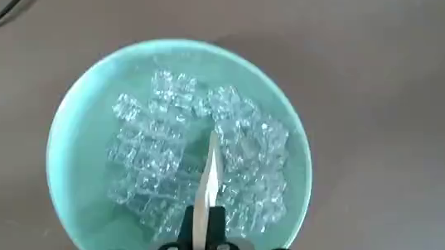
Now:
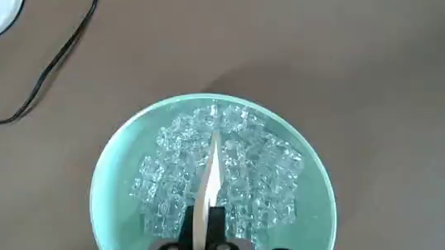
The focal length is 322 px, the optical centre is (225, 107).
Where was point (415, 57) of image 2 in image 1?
[414, 63]
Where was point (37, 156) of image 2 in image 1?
[0, 77]
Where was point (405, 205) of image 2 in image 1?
[368, 206]
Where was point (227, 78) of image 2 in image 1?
[224, 39]
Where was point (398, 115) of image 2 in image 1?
[383, 117]
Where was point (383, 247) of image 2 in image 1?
[336, 243]
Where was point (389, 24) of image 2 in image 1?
[398, 24]
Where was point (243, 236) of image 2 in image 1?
hidden
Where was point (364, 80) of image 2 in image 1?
[359, 74]
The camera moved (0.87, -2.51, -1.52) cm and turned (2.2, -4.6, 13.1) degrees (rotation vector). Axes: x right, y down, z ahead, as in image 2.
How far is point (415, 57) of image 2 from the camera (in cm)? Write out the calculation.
Match in image 1: (414, 63)
Lens distortion: small
Without the rotation = (414, 63) rotated by (-2.2, 4.6, -13.1) degrees = (434, 27)
Parallax in y = 27 - 57 = -30 px
Pixels from centre = 27 - 107 = -80 px
Depth = (focal length * move down - pixels from centre * move ahead) / parallax = (322 * (-2.51) - (-80) * (-1.52)) / (-30) = (-808.22 - 121.6) / (-30) = -929.82 / (-30) = 31.0 cm
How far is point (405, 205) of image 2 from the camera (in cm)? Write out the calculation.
Match in image 1: (368, 206)
Lens distortion: small
Without the rotation = (368, 206) rotated by (-2.2, 4.6, -13.1) degrees = (423, 184)
Parallax in y = 184 - 205 = -21 px
Pixels from centre = 184 - 107 = 77 px
Depth = (focal length * move down - pixels from centre * move ahead) / parallax = (322 * (-2.51) - 77 * (-1.52)) / (-21) = (-808.22 - (-117.04)) / (-21) = -691.18 / (-21) = 32.9 cm
